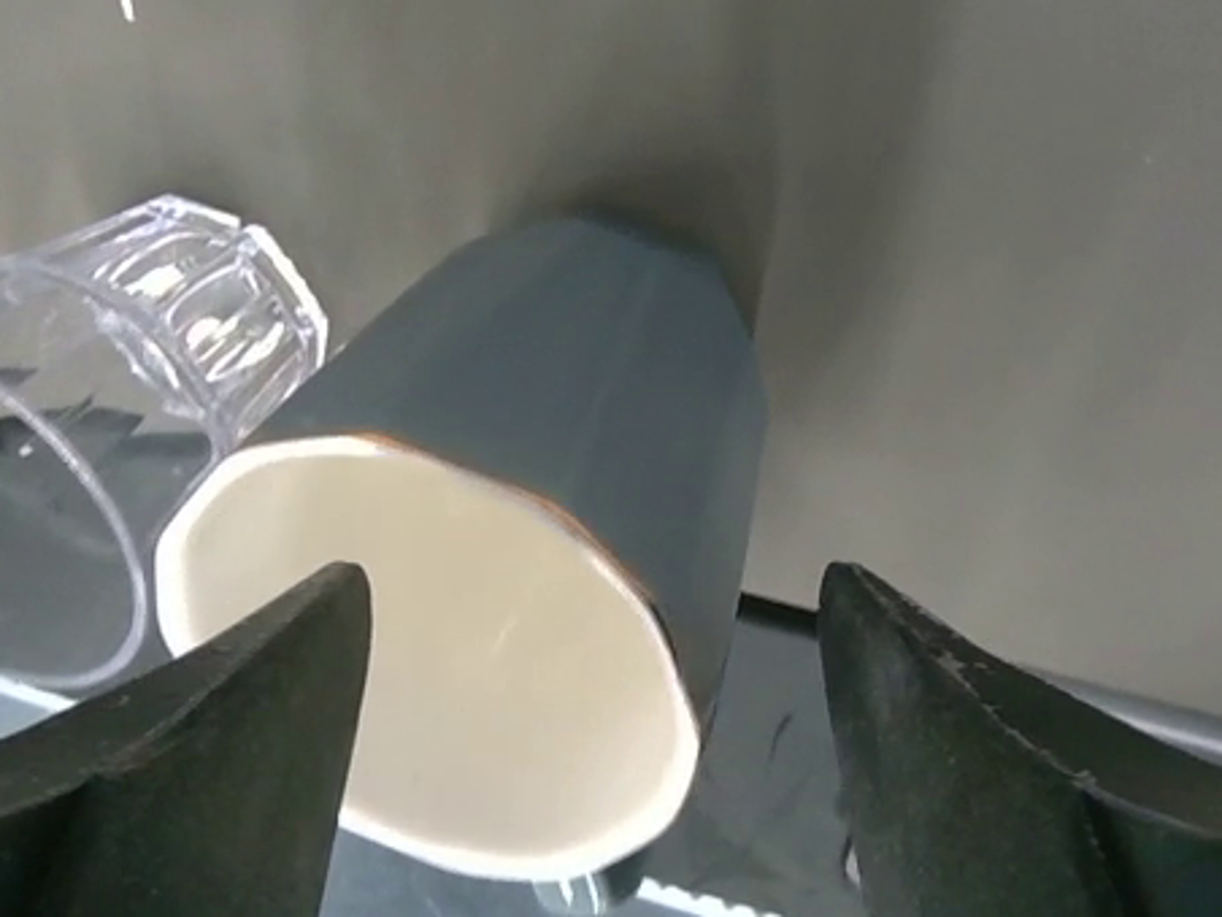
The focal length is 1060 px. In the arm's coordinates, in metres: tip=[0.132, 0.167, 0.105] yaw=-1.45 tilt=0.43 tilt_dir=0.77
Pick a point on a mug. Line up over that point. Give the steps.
Mug: pixel (531, 450)
Where the gripper would land: (720, 309)
Error right in the picture ≈ -0.006 m
Error up in the picture ≈ 0.024 m, ignoring height (the point only appears below the landing spot because of the viewpoint)
Picture right, in the arm's axes = (cos(yaw), sin(yaw)) = (cos(-1.45), sin(-1.45)) = (0.121, -0.993)
Picture up, in the arm's axes = (-sin(yaw), cos(yaw)) = (0.993, 0.121)
Move = error right · picture right + error up · picture up = -0.006 · (0.121, -0.993) + 0.024 · (0.993, 0.121) = (0.023, 0.009) m
New position = tip + move = (0.132, 0.167) + (0.023, 0.009) = (0.155, 0.176) m
Length of the move = √(0.023² + 0.009²) = 0.025 m
Lined up before the move (within 0.02 m)? 0.025 ≥ 0.02, so no
